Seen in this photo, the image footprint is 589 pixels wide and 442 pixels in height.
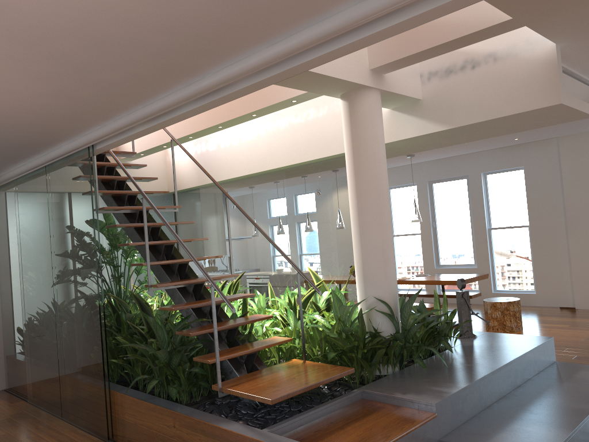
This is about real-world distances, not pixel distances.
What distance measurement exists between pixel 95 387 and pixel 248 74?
9.37ft

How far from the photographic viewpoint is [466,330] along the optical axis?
4852 mm

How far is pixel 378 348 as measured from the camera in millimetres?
3843

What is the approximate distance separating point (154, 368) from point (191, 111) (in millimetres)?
1828

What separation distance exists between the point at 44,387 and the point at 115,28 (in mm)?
4000

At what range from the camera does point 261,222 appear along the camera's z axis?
6.30m

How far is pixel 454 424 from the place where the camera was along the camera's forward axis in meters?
3.25

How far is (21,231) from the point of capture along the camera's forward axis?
16.9ft

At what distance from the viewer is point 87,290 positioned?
4070 millimetres

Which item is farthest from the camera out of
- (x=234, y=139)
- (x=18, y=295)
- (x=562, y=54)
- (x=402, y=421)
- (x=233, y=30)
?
(x=234, y=139)

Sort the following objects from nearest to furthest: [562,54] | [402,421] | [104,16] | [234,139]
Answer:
[104,16], [402,421], [562,54], [234,139]

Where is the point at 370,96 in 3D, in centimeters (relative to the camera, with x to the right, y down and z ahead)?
(60, -98, 401)

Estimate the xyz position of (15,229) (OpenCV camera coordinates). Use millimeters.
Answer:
(-2944, 88, 5389)

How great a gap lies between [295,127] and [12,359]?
4.02 metres

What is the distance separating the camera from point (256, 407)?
3381 mm

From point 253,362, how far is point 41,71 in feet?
7.68

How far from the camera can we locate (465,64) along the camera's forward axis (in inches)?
166

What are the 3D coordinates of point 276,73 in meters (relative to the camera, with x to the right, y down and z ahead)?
(-0.09, -0.73, 2.54)

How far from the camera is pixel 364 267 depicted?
400cm

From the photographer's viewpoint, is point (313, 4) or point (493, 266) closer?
point (313, 4)

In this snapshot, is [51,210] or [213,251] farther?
[213,251]

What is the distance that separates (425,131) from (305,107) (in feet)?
4.99
